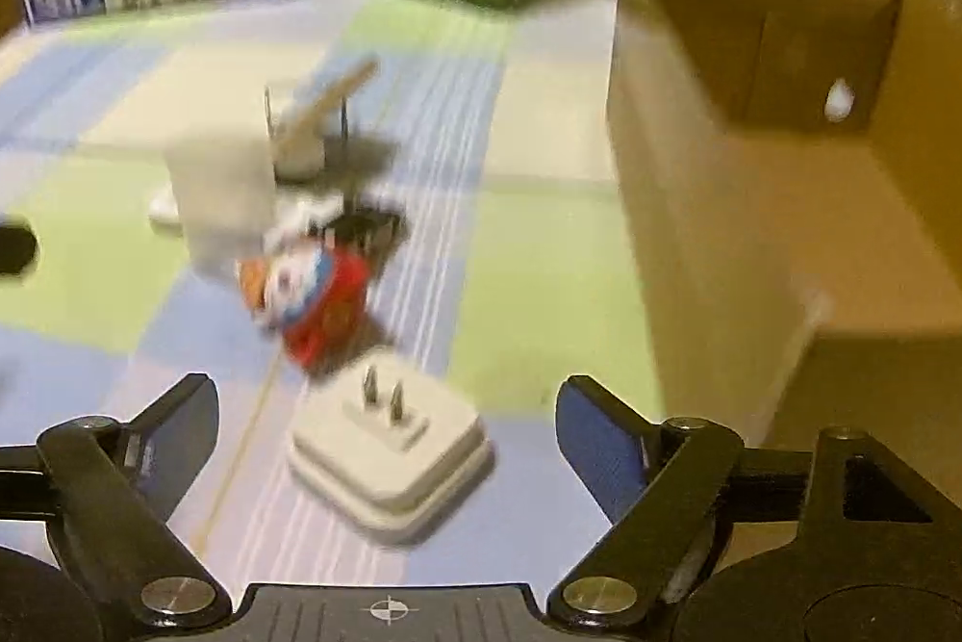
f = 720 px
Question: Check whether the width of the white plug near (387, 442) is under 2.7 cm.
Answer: No

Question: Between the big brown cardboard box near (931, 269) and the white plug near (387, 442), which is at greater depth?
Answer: The big brown cardboard box

